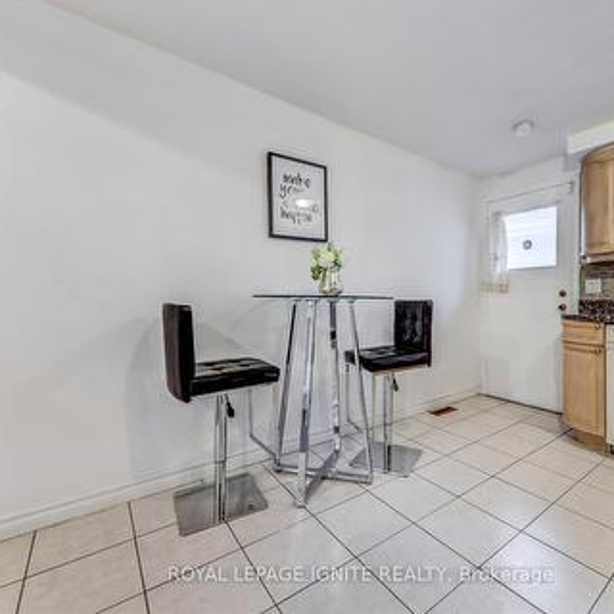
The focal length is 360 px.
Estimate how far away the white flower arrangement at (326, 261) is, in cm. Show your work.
Edge pixels: (320, 245), (320, 279)
Physical size ≈ 20.7 cm
Size in the image = 279 − 245 = 34 px
Depth = focal length × physical size / size in the image = 360 × 20.7 / 34 = 219.2 cm
